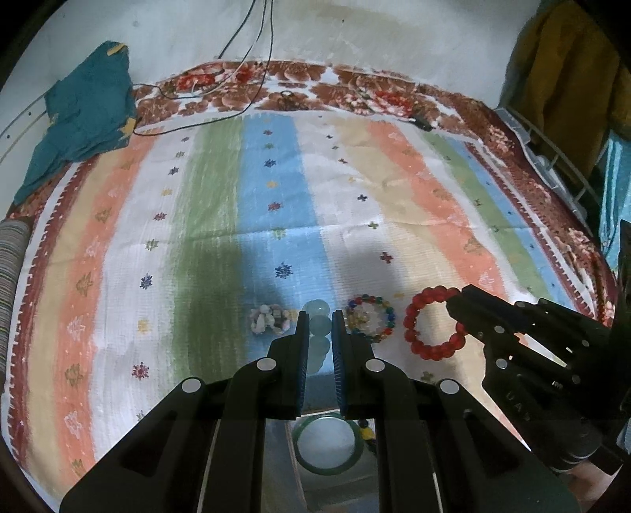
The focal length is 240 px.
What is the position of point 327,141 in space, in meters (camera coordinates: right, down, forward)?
(0.016, -0.260, 0.486)

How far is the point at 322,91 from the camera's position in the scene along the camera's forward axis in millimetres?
627

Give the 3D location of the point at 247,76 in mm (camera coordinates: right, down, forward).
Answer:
(-244, -619, 616)

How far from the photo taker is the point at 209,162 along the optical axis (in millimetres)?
396

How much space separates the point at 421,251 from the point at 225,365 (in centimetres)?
30.9

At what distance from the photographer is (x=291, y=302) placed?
0.282 meters

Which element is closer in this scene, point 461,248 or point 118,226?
point 118,226

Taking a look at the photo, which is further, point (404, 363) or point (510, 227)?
point (510, 227)

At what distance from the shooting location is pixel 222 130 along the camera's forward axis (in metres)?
0.464

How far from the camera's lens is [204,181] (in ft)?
1.207

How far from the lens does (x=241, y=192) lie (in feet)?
1.201

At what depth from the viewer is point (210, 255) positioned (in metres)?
0.296

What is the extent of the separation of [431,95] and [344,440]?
1.091m

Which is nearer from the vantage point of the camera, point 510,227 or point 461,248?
point 461,248

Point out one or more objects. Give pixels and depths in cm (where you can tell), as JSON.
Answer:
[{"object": "multicoloured bead bracelet", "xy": [370, 319]}, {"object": "pale aqua bead bracelet", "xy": [318, 330]}, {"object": "striped bedcover", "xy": [272, 190], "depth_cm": 37.8}]

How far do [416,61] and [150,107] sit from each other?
992mm

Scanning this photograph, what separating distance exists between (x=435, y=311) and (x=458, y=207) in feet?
0.862

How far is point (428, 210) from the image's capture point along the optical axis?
0.405 m
